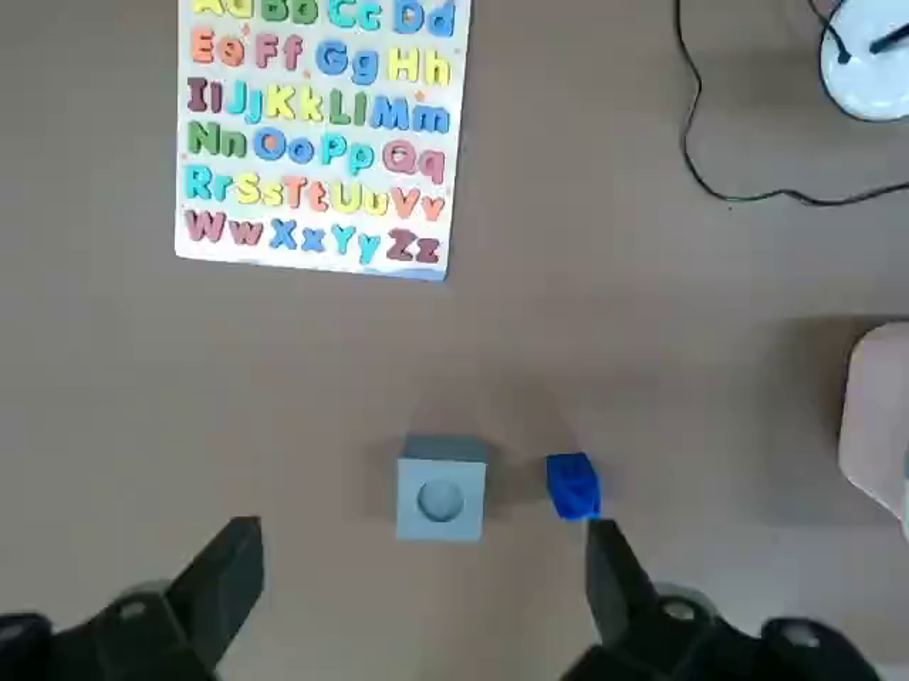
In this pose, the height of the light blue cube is 7.5 cm.
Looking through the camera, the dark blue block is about 58.5 cm away.
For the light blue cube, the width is 9.0 cm.
